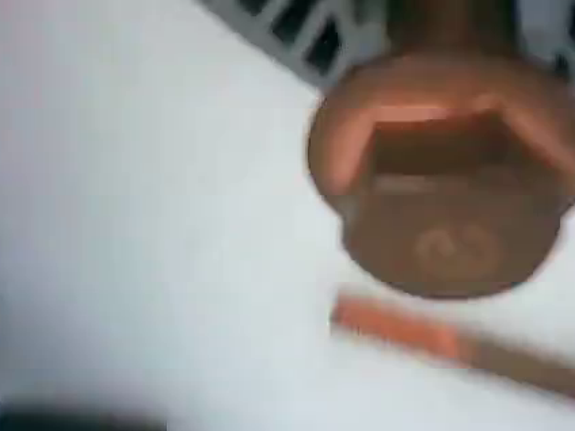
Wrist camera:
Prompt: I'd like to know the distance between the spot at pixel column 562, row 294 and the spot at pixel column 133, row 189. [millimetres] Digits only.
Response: 193

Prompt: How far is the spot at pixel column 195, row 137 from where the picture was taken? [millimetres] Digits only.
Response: 286

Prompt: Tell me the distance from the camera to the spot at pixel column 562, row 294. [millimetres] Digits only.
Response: 264

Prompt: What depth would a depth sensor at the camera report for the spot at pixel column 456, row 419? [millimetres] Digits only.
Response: 251

